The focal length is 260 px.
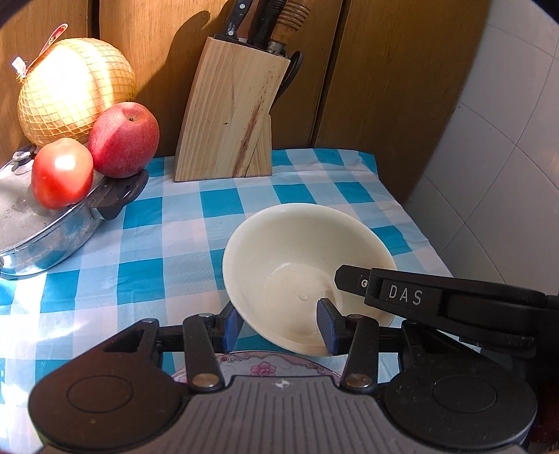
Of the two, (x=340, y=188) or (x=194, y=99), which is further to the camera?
(x=340, y=188)

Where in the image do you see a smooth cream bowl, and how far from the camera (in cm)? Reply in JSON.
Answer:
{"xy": [300, 265], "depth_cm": 18.9}

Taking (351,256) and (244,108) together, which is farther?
(244,108)

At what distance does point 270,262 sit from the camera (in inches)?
7.04

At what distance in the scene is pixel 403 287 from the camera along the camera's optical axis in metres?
0.097

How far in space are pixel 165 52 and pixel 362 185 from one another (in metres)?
0.399

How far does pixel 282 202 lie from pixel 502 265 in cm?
52.6

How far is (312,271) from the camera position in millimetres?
188

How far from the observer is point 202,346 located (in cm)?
7.6

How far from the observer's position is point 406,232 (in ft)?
1.256

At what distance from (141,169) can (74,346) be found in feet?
0.672

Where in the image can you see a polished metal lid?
(31, 223)

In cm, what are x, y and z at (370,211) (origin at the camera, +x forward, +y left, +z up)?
(39.9, -14.2, 4.9)

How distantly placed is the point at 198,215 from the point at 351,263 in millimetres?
225

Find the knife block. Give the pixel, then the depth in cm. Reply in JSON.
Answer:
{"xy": [230, 115], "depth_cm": 32.1}

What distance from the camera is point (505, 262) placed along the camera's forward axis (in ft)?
1.421

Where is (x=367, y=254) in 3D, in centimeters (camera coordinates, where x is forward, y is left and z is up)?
(17.6, -6.0, -0.8)

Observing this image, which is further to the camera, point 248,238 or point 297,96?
point 297,96

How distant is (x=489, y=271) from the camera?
479 millimetres

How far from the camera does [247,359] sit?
17.2 centimetres
